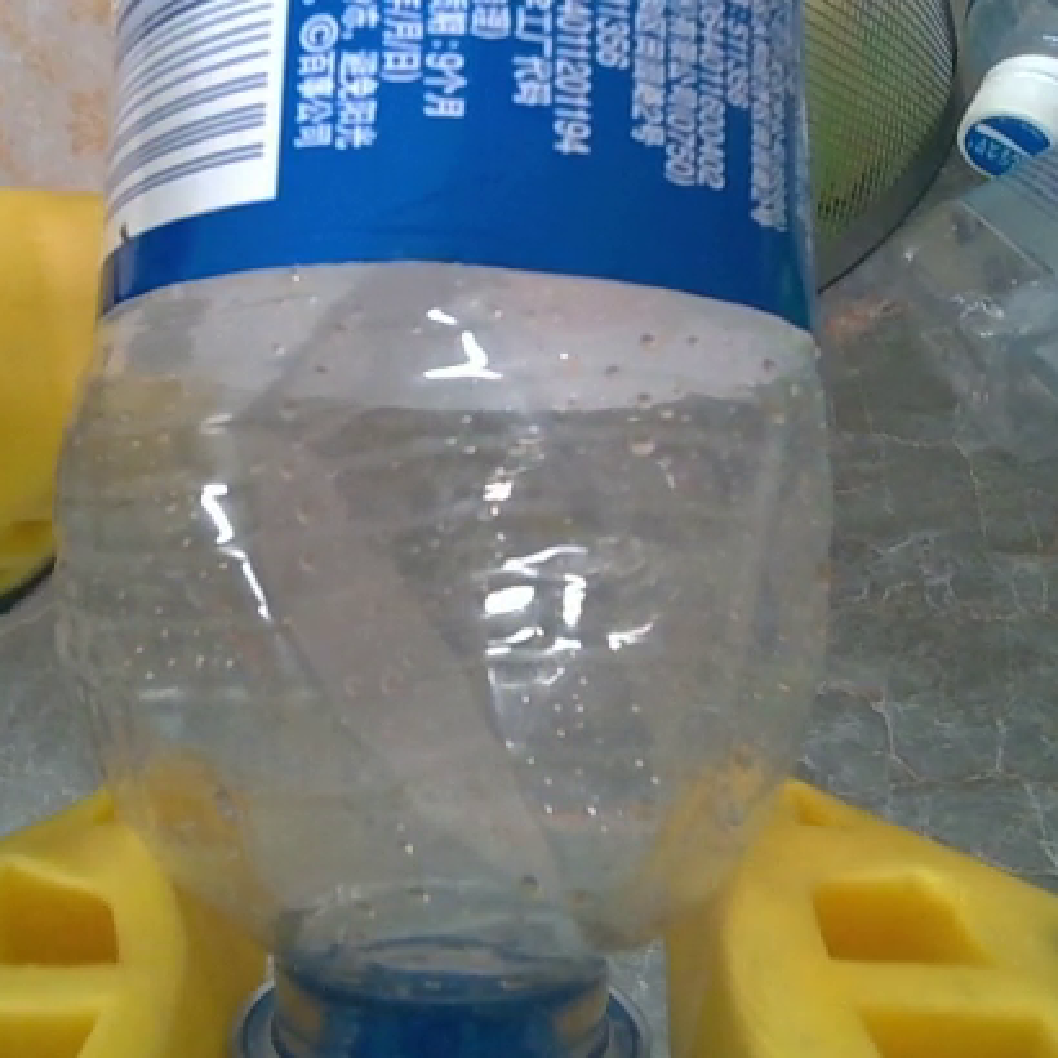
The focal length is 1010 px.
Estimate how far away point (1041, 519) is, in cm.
25.3
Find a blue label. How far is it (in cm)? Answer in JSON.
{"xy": [403, 47], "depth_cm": 5.9}
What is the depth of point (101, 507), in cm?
6.3
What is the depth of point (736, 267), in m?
0.065
